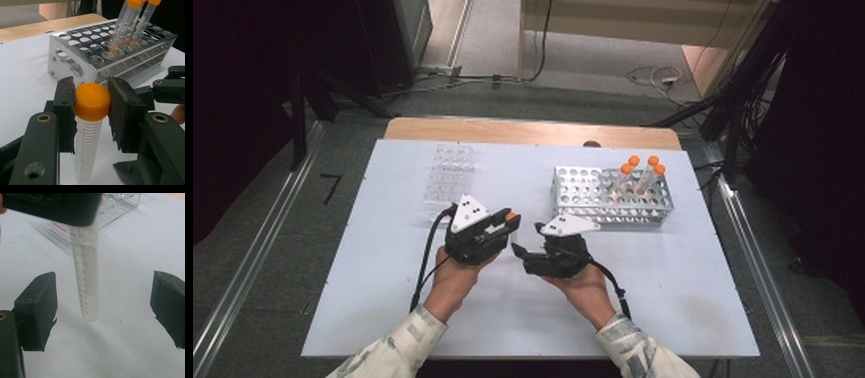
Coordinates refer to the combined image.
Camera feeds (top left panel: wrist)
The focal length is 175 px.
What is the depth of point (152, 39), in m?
0.315
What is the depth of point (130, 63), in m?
0.287
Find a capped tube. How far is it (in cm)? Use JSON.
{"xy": [89, 125], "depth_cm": 9.1}
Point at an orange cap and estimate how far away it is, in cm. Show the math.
Position in the image: (92, 101)
Edge pixels: (76, 100), (110, 103)
Size in pixels = sqrt((110 - 76)**2 + (103 - 100)**2) = 34 px
Actual size ~ 1.7 cm
Depth = focal length * actual size / size in pixels = 175 * 1.7 / 34 = 8.8 cm
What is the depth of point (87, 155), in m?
0.116
